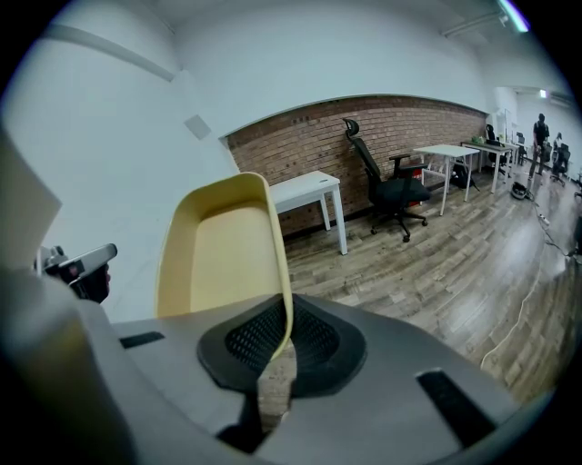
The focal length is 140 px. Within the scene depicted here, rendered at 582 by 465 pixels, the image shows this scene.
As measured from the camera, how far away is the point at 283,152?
1.33 meters

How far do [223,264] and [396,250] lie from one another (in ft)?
4.82

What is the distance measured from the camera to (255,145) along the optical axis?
127.3cm

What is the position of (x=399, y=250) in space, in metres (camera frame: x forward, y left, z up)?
(1.109, -1.040, -0.192)

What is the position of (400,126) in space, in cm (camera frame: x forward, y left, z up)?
(118.4, -135.6, 128.5)

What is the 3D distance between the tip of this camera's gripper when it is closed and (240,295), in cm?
5.7

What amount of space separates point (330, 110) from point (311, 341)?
5.687 feet

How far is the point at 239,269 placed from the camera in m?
0.14

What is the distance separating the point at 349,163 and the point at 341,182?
23.1 centimetres

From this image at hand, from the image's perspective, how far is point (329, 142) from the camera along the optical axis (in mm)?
1297

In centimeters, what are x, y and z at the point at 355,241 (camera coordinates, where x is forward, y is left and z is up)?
(143.5, -70.9, -12.1)

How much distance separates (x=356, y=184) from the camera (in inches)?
60.87

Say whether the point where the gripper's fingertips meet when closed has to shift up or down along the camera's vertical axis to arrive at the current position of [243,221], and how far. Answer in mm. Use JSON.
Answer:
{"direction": "up", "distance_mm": 64}

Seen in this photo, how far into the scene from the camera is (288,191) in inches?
42.59

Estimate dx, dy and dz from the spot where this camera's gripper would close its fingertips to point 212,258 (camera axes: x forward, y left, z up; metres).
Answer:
(0.042, 0.086, 0.019)

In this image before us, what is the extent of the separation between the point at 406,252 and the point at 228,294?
1.49 meters

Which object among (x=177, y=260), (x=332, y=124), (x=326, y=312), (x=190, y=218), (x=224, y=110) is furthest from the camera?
(x=332, y=124)

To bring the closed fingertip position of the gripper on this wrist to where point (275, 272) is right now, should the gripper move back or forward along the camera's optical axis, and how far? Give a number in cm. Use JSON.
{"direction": "forward", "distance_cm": 3.2}

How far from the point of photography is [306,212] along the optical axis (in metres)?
1.67

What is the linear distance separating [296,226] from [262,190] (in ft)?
5.28

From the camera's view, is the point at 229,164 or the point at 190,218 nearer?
the point at 190,218

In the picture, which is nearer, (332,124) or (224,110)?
(224,110)

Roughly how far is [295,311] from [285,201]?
94.8 centimetres

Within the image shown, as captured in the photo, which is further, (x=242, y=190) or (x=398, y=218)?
(x=398, y=218)

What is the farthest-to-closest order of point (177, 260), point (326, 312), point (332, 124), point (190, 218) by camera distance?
point (332, 124) → point (190, 218) → point (177, 260) → point (326, 312)

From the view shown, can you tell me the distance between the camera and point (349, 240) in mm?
1479

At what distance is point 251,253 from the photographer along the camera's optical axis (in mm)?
148
